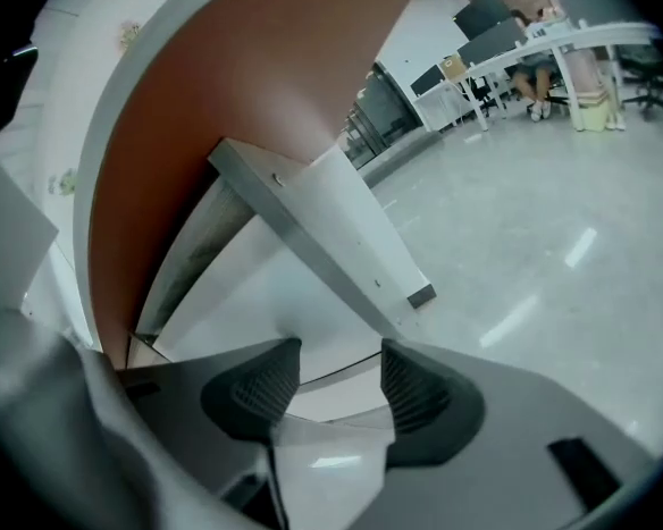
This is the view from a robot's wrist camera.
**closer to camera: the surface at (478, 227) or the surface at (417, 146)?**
the surface at (478, 227)

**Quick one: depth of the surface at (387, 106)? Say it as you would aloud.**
one hundred ninety-four centimetres

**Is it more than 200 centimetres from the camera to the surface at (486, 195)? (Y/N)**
N

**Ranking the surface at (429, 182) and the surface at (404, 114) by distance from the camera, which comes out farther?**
the surface at (404, 114)

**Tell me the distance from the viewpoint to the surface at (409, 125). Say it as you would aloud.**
two hundred eight centimetres

